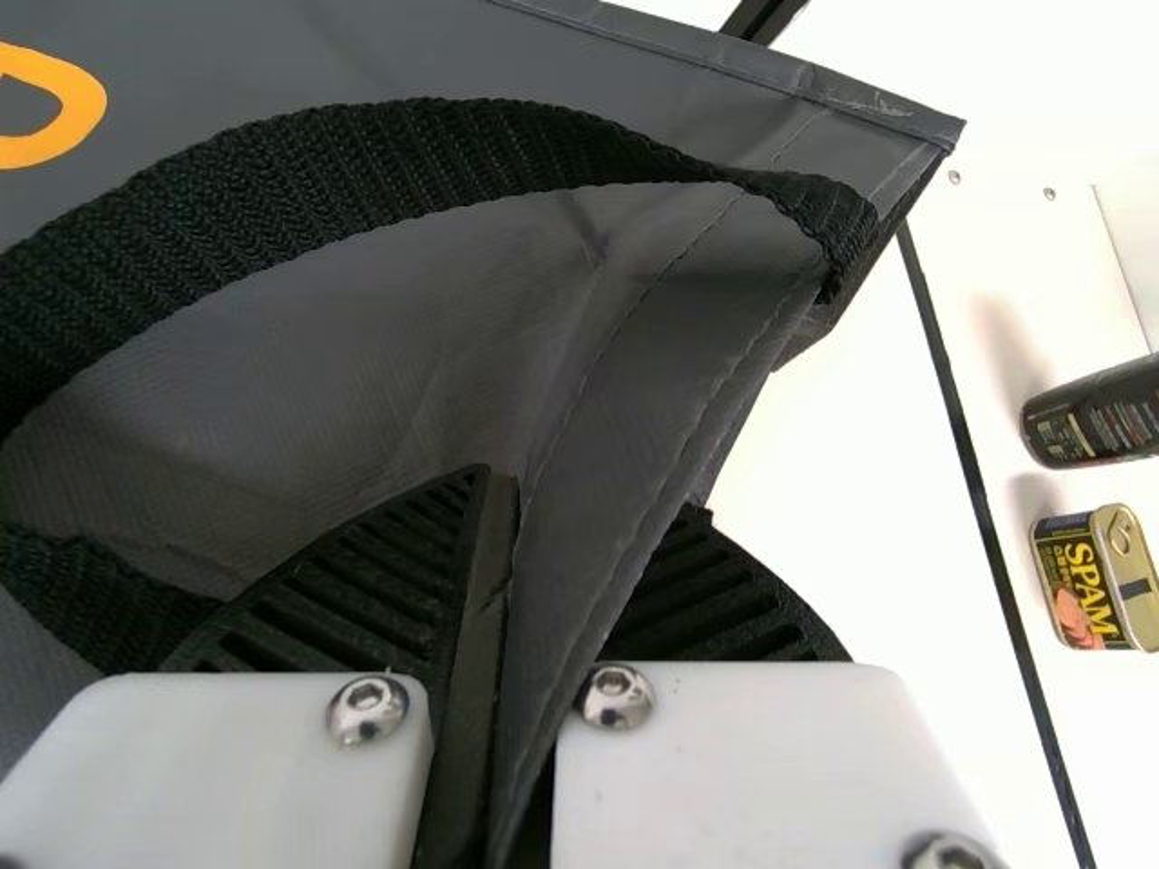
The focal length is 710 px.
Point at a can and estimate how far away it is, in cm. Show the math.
Pixel: (1096, 571)
Edges: (1083, 514), (1114, 649)
Apparent span = √((1114 - 1083)² + (649 - 514)²) = 139 px
Real span ≈ 9.2 cm
Distance = focal length · real span / apparent span = 710 · 9.2 / 139 = 47.0 cm
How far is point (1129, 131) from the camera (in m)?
0.615
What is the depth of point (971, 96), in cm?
53.1
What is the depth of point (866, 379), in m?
0.485
